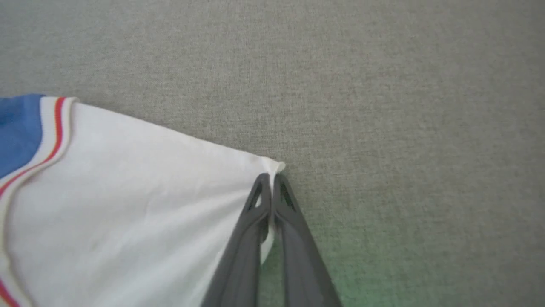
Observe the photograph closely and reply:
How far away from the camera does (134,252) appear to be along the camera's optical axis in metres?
0.089

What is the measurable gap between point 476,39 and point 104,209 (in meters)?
0.249

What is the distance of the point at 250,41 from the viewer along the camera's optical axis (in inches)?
5.47

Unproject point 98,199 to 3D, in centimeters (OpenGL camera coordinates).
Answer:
(-8.1, -2.2, -9.7)

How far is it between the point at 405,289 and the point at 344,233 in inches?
1.28

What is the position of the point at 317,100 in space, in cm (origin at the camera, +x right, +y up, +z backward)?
(2.6, 2.9, -11.8)

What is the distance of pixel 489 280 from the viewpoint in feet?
0.278

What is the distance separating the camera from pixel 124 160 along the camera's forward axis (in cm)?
10.3

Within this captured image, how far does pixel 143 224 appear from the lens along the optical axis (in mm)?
93

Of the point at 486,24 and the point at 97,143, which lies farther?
the point at 486,24

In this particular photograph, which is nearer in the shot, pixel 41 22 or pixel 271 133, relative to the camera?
pixel 271 133

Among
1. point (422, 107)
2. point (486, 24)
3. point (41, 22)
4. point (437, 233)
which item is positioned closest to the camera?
point (437, 233)

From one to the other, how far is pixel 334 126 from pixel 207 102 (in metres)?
0.072

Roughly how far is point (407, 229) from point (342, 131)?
0.054 m

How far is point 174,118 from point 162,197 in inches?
1.73

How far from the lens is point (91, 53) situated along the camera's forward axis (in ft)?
0.467

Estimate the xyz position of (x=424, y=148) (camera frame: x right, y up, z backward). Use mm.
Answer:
(79, 2, -106)

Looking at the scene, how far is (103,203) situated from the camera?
96 mm

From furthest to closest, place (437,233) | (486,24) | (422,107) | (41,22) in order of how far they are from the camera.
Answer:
(41,22) > (486,24) > (422,107) > (437,233)

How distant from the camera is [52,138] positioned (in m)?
0.107

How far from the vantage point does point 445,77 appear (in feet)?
0.406

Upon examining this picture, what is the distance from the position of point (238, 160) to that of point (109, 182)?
0.207 ft

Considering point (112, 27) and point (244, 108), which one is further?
point (112, 27)
